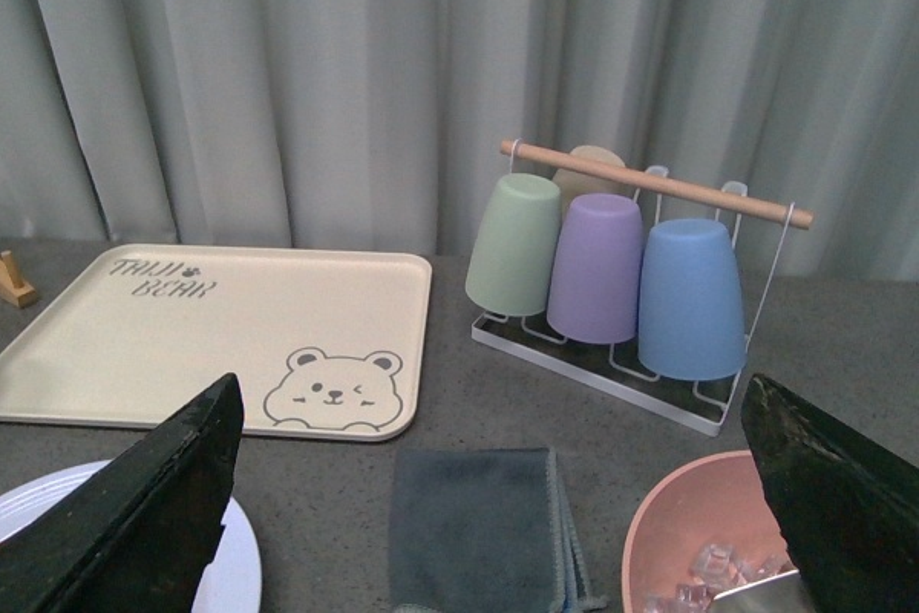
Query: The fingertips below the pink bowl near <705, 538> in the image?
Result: no
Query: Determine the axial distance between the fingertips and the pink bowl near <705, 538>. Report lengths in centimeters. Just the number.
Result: 15.1
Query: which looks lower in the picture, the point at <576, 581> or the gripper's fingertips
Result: the point at <576, 581>
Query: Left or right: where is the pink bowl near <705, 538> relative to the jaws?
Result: right
